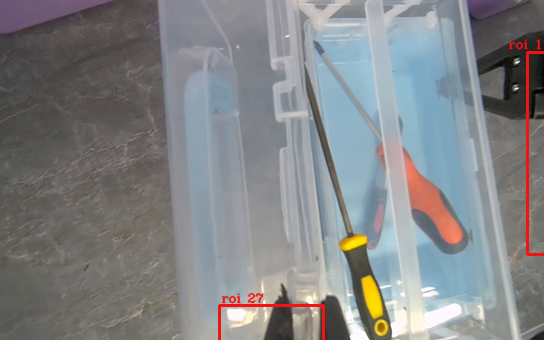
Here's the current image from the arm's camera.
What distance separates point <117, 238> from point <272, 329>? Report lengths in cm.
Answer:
About 25.9 cm.
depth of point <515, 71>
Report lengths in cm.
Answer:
About 20.4 cm.
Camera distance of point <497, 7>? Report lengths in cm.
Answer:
About 32.1 cm.
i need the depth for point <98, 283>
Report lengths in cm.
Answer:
About 28.6 cm.
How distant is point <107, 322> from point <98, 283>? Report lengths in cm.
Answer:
About 3.7 cm.
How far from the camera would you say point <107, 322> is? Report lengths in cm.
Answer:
About 28.6 cm.
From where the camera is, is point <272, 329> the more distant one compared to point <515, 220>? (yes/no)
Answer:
No.
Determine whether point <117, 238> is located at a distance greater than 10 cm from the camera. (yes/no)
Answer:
Yes.
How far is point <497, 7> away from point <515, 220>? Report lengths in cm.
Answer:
About 26.3 cm.
